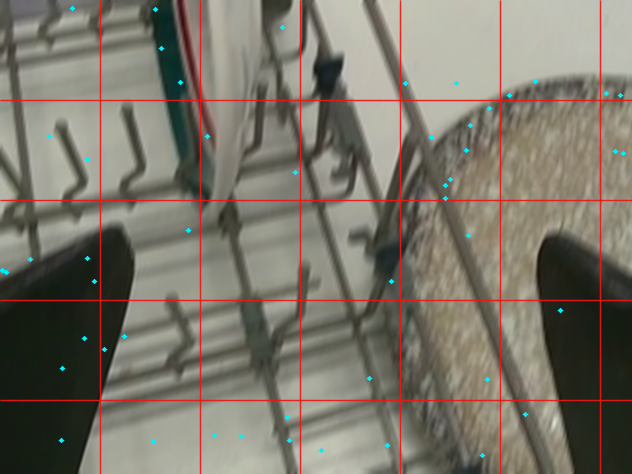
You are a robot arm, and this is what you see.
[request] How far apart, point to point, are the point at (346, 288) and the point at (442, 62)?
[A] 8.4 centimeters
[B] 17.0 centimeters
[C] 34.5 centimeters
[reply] B
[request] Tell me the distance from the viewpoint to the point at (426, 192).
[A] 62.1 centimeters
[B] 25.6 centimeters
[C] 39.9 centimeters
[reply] C
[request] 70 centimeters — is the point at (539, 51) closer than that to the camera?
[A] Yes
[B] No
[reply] A
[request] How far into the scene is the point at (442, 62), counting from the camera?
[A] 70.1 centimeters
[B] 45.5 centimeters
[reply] B
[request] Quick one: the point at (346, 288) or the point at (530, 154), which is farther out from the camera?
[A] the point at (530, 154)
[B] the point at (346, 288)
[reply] A
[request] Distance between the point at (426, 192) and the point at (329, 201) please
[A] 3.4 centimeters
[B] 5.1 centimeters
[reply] B
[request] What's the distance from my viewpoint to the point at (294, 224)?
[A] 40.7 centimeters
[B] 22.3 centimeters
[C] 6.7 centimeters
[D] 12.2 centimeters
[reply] A
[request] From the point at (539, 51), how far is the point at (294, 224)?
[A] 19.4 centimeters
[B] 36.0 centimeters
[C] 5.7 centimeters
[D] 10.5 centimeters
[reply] A
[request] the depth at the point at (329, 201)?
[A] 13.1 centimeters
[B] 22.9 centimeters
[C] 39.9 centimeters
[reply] C
